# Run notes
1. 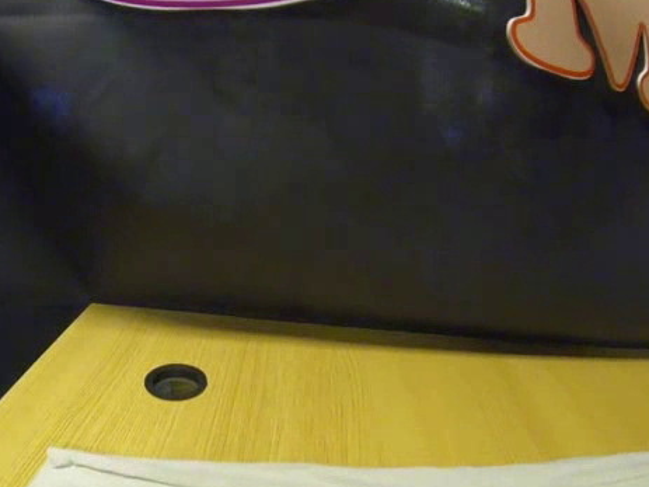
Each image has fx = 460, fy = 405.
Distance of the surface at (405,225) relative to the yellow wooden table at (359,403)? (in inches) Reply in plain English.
Straight-line distance, the yellow wooden table at (359,403) to the surface at (405,225): 7.1 in.
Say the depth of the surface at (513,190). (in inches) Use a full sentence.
The z-distance from the camera to the surface at (513,190) is 15.6 in.
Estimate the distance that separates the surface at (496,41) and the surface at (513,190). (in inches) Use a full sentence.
The actual distance between the surface at (496,41) and the surface at (513,190) is close to 6.0 in.
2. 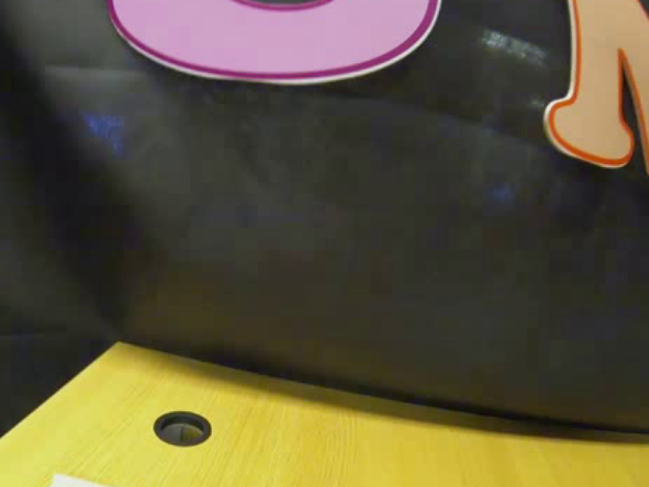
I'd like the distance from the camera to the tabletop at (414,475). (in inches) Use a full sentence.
From the look of it, the tabletop at (414,475) is 13.7 in from the camera.
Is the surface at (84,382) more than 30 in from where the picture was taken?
No
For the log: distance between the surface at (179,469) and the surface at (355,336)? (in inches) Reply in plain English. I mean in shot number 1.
Straight-line distance, the surface at (179,469) to the surface at (355,336): 10.2 in.
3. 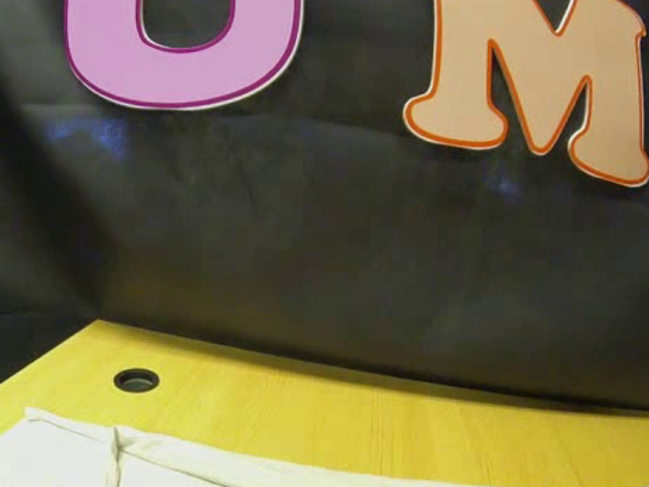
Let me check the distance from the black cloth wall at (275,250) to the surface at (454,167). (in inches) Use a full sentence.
As the crow flies, the black cloth wall at (275,250) to the surface at (454,167) is 8.5 in.
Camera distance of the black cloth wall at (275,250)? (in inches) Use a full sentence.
Relative to the camera, the black cloth wall at (275,250) sits at a depth of 19.2 in.
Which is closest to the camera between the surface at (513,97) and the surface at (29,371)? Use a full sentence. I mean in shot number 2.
The nearer to the camera, of the surface at (513,97) and the surface at (29,371), is the surface at (513,97).
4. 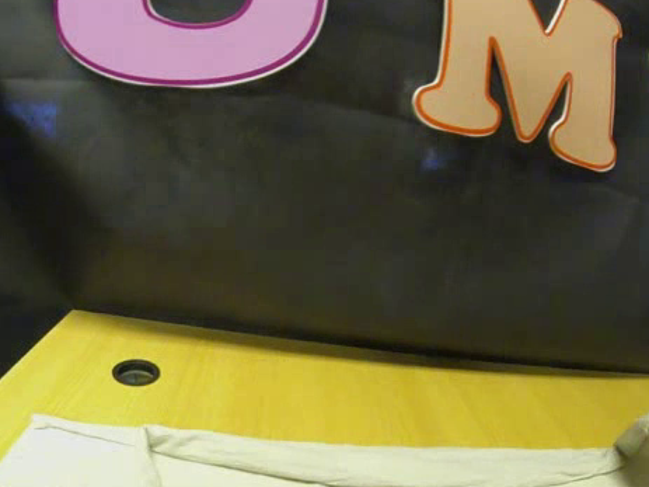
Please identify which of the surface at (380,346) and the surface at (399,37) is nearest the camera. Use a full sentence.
Measured from the camera, the closer of the surface at (380,346) and the surface at (399,37) is the surface at (399,37).
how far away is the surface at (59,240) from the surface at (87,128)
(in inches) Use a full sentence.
The straight-line distance between the surface at (87,128) and the surface at (59,240) is 6.4 in.
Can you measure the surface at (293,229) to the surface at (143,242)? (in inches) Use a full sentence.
A straight line from the surface at (293,229) to the surface at (143,242) would be 6.7 in long.
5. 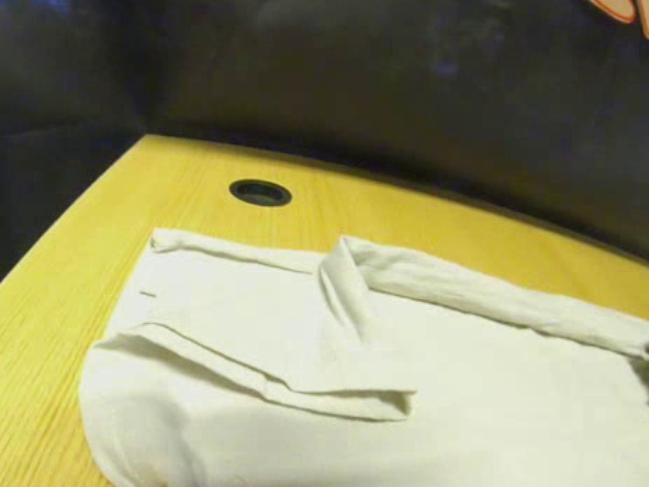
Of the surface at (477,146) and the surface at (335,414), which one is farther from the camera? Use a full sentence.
Of the pair the surface at (335,414) and the surface at (477,146), the one farther out is the surface at (477,146).
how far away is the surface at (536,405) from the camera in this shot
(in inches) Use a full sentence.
From the lens, the surface at (536,405) is about 8.8 in away.
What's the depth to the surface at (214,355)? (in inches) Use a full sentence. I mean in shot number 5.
The camera is separated from the surface at (214,355) by 7.4 in.
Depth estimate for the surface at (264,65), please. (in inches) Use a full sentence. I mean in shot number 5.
The estimated depth of the surface at (264,65) from the camera is 15.8 in.
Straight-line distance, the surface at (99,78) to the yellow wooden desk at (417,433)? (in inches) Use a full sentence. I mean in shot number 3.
Taking depth into account, the surface at (99,78) and the yellow wooden desk at (417,433) are 21.8 in apart.
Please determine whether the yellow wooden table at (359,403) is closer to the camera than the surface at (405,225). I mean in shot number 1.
Yes
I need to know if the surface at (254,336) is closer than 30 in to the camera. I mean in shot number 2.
Yes
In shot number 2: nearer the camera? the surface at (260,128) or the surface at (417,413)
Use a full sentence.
The nearer to the camera, of the surface at (260,128) and the surface at (417,413), is the surface at (260,128).
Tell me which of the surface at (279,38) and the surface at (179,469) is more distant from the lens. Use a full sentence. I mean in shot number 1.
Between the surface at (179,469) and the surface at (279,38), the one that lies farther from the camera is the surface at (279,38).
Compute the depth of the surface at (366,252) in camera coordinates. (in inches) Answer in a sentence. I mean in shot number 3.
The camera's distance to the surface at (366,252) comes out to 18.9 in.
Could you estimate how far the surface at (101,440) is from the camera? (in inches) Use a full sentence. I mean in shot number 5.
From the look of it, the surface at (101,440) is 5.3 in from the camera.
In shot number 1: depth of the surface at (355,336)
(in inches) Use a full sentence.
The estimated depth of the surface at (355,336) from the camera is 18.0 in.
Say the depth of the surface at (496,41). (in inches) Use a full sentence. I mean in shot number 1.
The z-distance from the camera to the surface at (496,41) is 13.1 in.
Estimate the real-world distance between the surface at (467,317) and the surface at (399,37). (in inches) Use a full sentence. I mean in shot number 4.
Measured point to point, the surface at (467,317) and the surface at (399,37) are 14.9 in apart.
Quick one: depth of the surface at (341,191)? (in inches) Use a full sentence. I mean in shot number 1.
The surface at (341,191) lies at roughly 15.3 in from the camera.
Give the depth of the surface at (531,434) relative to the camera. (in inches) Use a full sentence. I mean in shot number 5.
The camera sees the surface at (531,434) at a depth of 8.0 in.
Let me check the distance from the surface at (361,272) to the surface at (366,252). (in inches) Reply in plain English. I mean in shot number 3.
Straight-line distance, the surface at (361,272) to the surface at (366,252): 1.0 in.
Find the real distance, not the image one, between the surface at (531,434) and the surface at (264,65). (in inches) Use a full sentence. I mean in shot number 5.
The 3D distance between the surface at (531,434) and the surface at (264,65) comes to 15.5 in.
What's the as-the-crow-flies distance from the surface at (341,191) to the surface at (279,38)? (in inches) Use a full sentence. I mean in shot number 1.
A straight line from the surface at (341,191) to the surface at (279,38) would be 6.1 in long.
